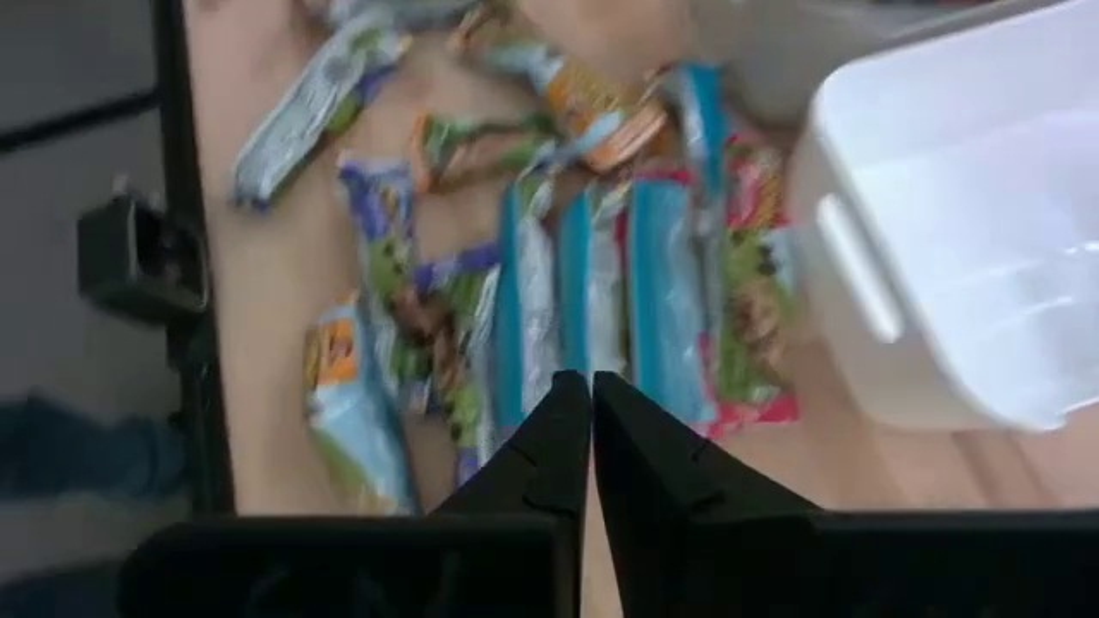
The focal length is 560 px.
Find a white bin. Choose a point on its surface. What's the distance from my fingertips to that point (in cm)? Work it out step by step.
Where the fingertips would meet: at (602, 400), depth ≈ 10.9 cm
White bin: at (945, 196), depth ≈ 26.2 cm
Ahead = object depth − fingertip depth = 26.2 − 10.9 = 15.3 cm
Right of the fingertips ≈ 17.7 cm
Down from the fingertips ≈ -7.0 cm
Straight-line distance = √(ahead² + right² + down²) = √(15.3² + 17.7² + (-7.0)²) = 24.4 cm
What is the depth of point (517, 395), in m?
0.23
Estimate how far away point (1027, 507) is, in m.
0.23
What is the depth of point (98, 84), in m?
1.42
